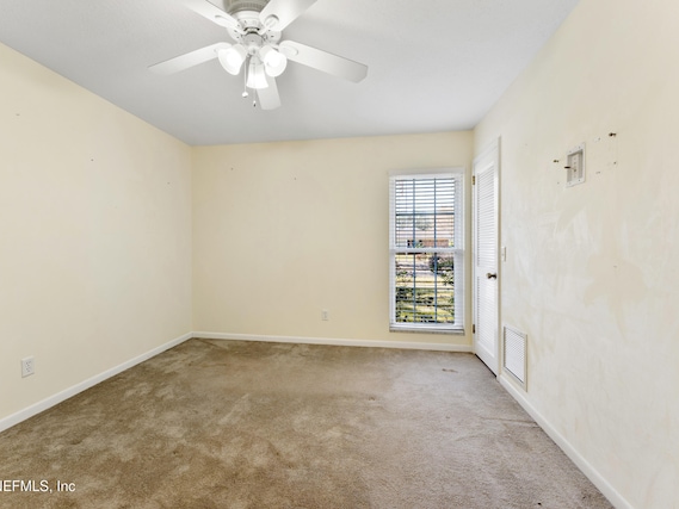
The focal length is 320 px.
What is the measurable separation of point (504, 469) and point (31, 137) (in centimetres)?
356

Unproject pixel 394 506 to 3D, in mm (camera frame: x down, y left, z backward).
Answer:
(1132, -243, -1449)

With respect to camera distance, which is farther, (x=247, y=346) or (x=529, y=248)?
(x=247, y=346)

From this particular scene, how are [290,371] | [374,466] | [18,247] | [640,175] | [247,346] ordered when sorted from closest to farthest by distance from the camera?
1. [640,175]
2. [374,466]
3. [18,247]
4. [290,371]
5. [247,346]

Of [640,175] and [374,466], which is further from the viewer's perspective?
[374,466]

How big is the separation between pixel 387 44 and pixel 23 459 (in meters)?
3.18

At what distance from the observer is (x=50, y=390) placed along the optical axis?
7.35 feet

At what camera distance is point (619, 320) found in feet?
4.70

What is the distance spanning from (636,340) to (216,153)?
4.12m

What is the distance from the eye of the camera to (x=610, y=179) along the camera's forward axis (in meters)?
1.50

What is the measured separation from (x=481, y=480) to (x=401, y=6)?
2462 millimetres

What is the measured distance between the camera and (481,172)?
3264 millimetres

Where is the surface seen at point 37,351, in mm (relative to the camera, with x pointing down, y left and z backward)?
(675, 2113, -2149)

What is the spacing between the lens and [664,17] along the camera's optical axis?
48.1 inches

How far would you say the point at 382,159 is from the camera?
369 centimetres

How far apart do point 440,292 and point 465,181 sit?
1.26 meters

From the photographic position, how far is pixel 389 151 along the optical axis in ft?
12.1

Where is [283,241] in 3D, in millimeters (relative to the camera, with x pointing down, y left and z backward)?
(-161, 690, -3863)

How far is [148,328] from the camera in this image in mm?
3249

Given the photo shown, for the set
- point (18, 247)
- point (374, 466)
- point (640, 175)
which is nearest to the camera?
point (640, 175)

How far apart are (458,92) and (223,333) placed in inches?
142

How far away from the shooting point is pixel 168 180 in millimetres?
3568

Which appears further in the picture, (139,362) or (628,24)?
(139,362)
